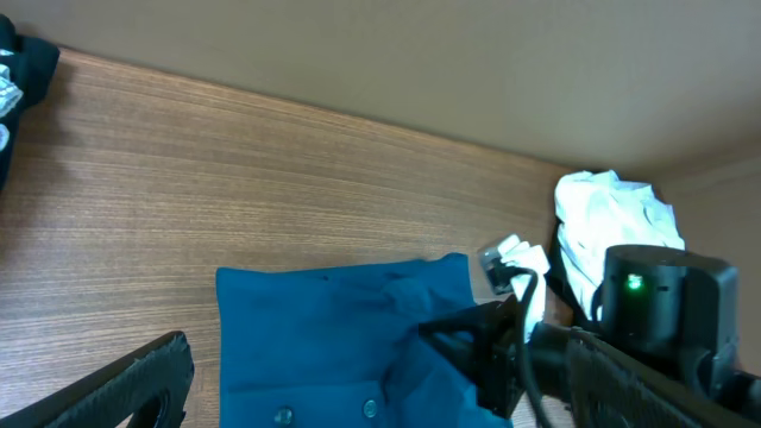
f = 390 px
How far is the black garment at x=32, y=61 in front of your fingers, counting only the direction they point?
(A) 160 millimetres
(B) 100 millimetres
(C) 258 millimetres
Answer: (C)
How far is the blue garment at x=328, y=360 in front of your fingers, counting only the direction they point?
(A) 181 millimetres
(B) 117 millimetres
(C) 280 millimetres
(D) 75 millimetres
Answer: (A)
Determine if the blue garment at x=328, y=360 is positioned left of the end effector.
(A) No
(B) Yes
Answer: (B)
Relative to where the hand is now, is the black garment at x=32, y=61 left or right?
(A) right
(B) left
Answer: (B)
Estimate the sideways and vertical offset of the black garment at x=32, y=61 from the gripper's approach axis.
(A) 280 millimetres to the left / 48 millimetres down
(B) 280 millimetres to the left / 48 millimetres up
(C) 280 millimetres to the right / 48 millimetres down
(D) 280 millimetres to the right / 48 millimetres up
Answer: (B)
